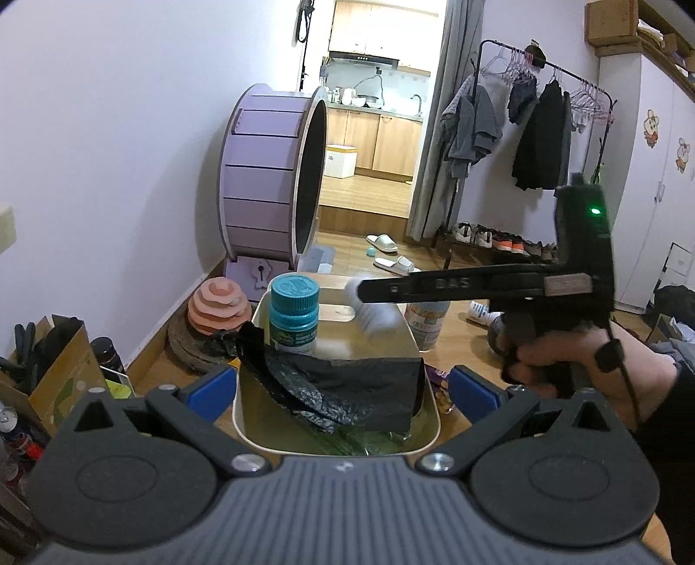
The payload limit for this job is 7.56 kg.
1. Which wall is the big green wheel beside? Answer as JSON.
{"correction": "the big wheel is purple, not green", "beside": "the left wall"}
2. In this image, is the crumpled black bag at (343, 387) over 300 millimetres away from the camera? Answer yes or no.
No.
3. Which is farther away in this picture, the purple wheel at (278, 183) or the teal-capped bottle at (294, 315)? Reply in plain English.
The purple wheel, it's more distant.
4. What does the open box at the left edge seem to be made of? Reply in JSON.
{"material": "cardboard"}
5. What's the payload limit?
7.56 kg
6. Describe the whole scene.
A gripper is over a pale bin holding a bottle and a black bag, while a hand on the right holds a black device. Behind are a large round wheel, a clothes rack with shoes beneath it, and a white cabinet. A doorway leads to a raised kitchen area with wooden cupboards.
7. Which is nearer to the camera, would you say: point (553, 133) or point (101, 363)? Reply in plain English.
point (101, 363)
